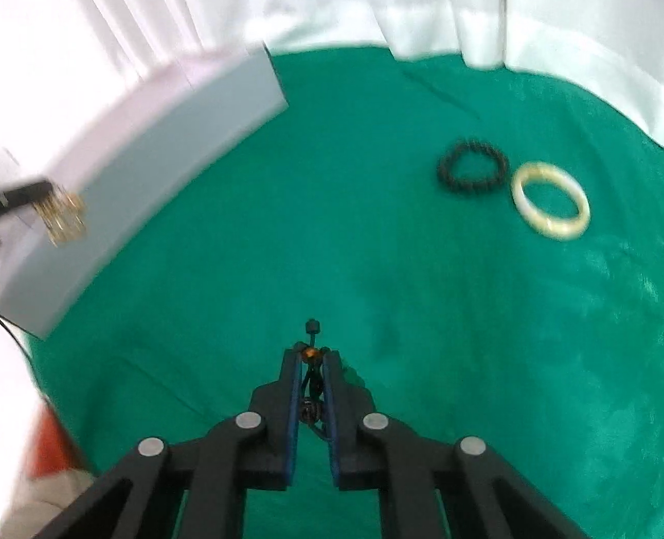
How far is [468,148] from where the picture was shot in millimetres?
276

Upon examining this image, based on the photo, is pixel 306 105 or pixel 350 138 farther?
pixel 306 105

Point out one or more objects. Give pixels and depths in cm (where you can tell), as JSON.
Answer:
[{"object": "gold chain", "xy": [66, 218]}, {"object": "box wall", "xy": [150, 177], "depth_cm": 32.5}, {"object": "cream bangle", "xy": [550, 201]}, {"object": "dark beaded cord", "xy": [313, 328]}, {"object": "black bead bracelet", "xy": [472, 165]}]

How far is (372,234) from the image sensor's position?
24.9 cm

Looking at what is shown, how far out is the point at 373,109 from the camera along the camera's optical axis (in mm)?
352

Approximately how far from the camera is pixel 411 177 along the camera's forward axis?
27.4cm

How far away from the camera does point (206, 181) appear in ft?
1.145

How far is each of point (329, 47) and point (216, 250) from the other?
1.612 feet

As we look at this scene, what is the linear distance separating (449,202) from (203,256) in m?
0.226

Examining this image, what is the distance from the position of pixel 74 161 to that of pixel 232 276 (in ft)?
1.643

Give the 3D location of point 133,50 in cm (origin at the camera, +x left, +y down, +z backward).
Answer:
(58.6, -67.2, -63.9)

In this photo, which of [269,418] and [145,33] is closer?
[269,418]

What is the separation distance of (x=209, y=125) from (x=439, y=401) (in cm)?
38.2

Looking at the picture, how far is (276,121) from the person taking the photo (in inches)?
15.28

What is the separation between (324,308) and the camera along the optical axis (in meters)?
0.222

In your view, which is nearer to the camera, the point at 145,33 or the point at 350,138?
the point at 350,138

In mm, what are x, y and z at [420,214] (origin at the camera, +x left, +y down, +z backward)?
(-73, -45, -249)

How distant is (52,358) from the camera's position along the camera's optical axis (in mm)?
258
